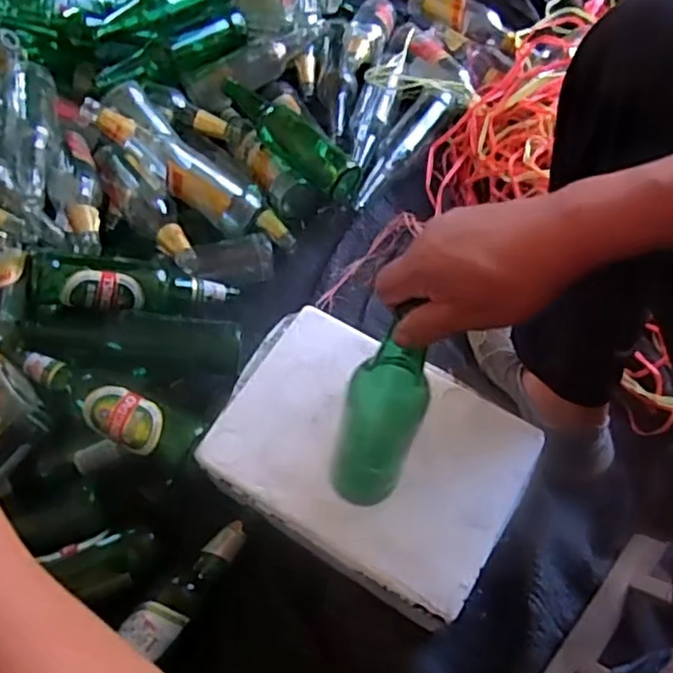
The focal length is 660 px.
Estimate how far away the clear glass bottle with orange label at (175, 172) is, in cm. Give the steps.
Edges: (80, 110), (255, 220)
Actual size ~ 28.8 cm
Size in pixels = sqrt((255 - 80)**2 + (220 - 110)**2) = 207 px
Depth = focal length * actual size / size in pixels = 660 * 28.8 / 207 = 91.8 cm
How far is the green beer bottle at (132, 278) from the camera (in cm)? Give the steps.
Edges: (26, 277), (238, 296)
Actual size ~ 27.3 cm
Size in pixels = sqrt((238 - 26)**2 + (296 - 277)**2) = 213 px
Depth = focal length * actual size / size in pixels = 660 * 27.3 / 213 = 84.6 cm
